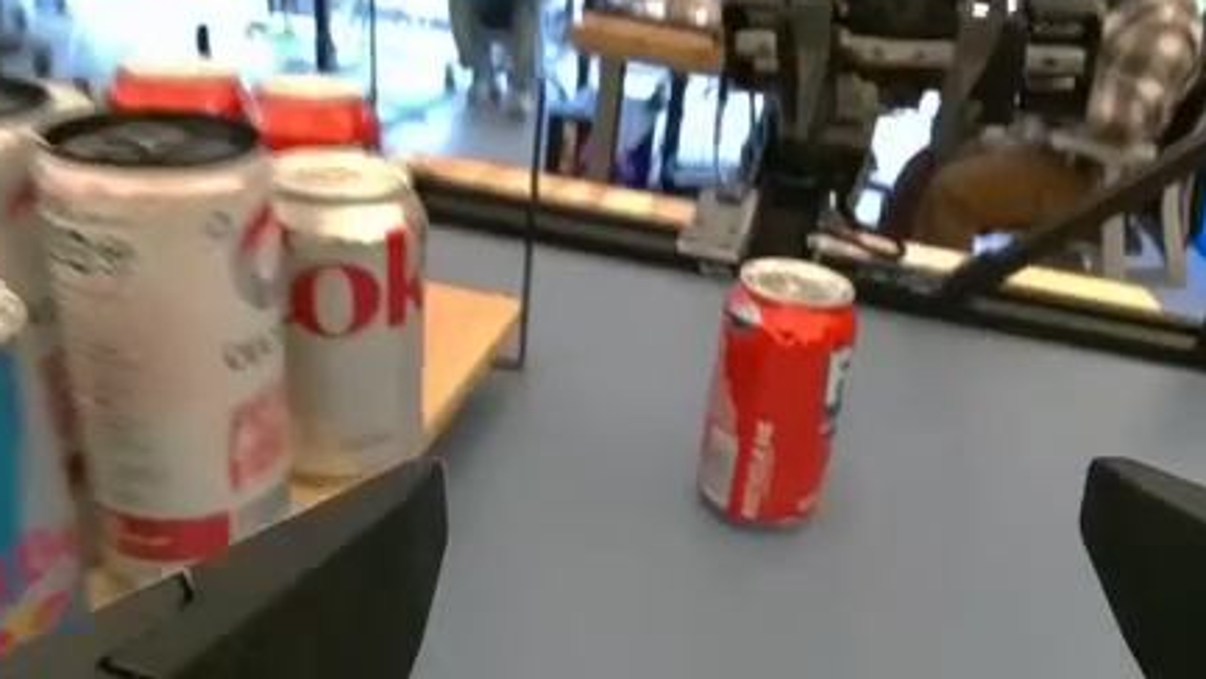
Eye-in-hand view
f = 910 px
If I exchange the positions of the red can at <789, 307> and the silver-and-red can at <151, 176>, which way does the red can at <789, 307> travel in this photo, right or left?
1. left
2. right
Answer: 1
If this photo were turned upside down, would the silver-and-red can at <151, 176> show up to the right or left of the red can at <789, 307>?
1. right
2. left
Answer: 1
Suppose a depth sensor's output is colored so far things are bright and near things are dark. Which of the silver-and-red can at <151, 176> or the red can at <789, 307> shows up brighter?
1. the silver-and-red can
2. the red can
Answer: 2
